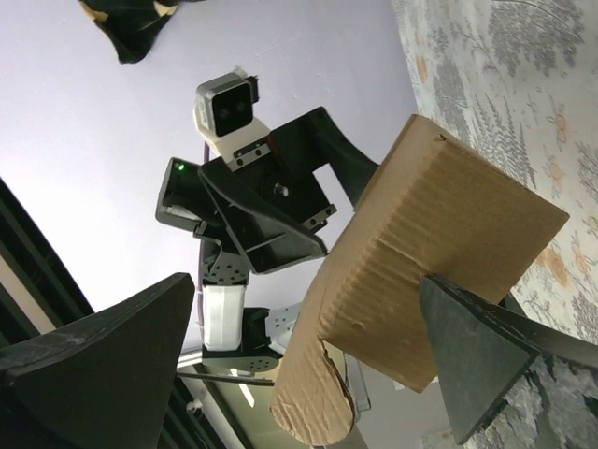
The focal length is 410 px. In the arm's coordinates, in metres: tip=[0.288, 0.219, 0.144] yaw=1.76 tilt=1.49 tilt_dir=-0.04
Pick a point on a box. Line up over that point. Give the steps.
Box: at (448, 220)
Spot straight below the gripper: (532, 218)
Gap right in the image ≈ -0.002 m
Gap up in the image ≈ -0.008 m
Image right, in the arm's axes = (cos(yaw), sin(yaw)) = (cos(1.76), sin(1.76)) = (-0.188, 0.982)
Image up, in the arm's axes = (-sin(yaw), cos(yaw)) = (-0.982, -0.188)
Move = gap right · image right + gap up · image up = -0.002 · (-0.188, 0.982) + (-0.008) · (-0.982, -0.188) = (0.008, 0.000) m
New position = tip + move = (0.288, 0.219) + (0.008, 0.000) = (0.296, 0.219) m
Length of the move = √(0.008² + 0.000²) = 0.008 m
Lined up to begin with (within 0.02 m)? 0.008 < 0.02, so yes
